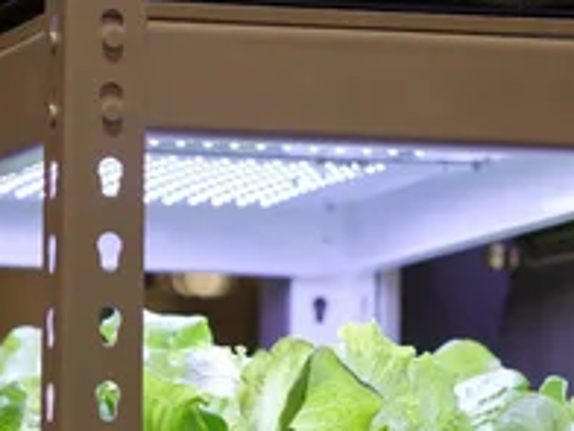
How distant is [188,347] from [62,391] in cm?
35

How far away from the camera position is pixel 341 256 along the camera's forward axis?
2.03m

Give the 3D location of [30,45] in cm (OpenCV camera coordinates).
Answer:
(-13, -8, 137)

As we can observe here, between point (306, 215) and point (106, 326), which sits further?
point (306, 215)

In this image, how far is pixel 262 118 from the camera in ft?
4.46

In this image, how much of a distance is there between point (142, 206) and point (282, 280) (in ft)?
2.63

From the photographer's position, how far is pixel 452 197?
178 cm

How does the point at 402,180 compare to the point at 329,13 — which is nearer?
the point at 329,13

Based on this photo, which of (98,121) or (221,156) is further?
(221,156)

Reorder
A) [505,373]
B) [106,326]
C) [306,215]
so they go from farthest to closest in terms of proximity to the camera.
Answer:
[306,215], [505,373], [106,326]

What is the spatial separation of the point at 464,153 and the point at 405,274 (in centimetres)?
60

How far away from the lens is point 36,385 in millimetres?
1738

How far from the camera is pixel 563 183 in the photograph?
1.61 m

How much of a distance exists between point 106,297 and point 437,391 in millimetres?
269

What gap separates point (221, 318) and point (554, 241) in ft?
1.00

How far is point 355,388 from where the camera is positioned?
4.61 ft

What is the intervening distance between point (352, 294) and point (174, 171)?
45 centimetres

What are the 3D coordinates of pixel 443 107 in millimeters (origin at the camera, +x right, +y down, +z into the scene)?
(77, -54, 1379)

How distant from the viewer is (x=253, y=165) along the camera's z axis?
1647mm

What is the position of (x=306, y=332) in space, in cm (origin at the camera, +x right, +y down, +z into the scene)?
(1, 9, 209)

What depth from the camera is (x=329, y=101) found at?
1373 mm

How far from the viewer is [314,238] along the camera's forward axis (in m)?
2.02

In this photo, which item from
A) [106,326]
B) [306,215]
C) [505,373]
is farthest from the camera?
[306,215]
